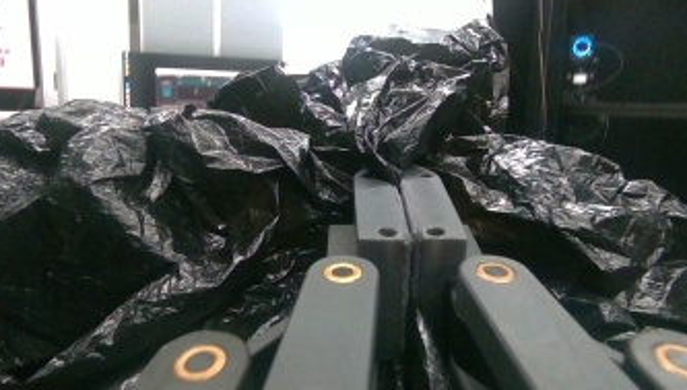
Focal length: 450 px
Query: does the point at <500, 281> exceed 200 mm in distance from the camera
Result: no
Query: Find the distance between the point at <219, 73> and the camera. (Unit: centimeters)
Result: Around 177.0 cm.
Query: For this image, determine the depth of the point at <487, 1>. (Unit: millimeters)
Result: The camera is 1449 mm from the point at <487, 1>.
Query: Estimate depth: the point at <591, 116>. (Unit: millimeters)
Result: I'd say 1462 mm.
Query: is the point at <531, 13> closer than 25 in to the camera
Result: no
